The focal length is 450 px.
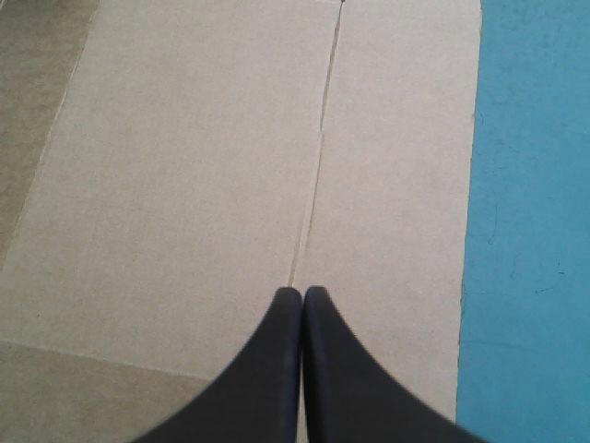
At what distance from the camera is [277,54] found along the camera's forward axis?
33.1 cm

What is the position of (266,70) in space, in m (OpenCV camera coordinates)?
(-0.019, -0.093, 0.326)

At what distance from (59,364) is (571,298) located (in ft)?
0.96

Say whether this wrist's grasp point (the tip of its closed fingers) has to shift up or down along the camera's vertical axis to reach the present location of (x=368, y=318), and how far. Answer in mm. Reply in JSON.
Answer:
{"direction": "down", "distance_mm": 36}

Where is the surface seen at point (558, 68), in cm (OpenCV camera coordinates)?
(18.0, -8.9, 31.3)

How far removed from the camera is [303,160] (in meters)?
0.30

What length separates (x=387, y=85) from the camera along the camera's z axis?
1.045ft

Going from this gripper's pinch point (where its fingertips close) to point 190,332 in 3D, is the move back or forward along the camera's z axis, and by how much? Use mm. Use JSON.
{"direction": "forward", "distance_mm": 141}

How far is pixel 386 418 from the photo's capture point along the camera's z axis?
0.212ft

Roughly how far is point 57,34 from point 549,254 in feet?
1.23

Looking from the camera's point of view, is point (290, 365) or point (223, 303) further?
point (223, 303)

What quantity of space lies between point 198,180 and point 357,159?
0.10 meters

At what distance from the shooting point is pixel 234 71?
0.33m

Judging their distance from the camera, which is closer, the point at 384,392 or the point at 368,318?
the point at 384,392

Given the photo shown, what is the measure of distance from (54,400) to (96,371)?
0.084 feet

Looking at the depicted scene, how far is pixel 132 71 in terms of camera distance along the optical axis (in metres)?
0.33

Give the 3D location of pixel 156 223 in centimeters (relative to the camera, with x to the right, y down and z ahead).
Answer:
(-8.7, 1.5, 28.8)

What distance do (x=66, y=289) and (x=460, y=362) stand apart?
232mm

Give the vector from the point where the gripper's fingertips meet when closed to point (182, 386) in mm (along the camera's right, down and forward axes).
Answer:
(-62, 70, 130)

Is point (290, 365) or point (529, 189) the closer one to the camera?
point (290, 365)

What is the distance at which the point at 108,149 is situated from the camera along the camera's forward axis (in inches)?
12.14

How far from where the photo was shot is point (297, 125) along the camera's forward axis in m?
0.31

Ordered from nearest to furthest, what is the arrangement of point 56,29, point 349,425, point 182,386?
point 349,425 < point 182,386 < point 56,29

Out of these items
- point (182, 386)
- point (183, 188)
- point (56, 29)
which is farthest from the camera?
point (56, 29)

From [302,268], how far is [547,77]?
0.691ft

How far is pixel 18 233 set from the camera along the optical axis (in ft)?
0.95

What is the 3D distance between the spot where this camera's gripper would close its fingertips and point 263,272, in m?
0.15
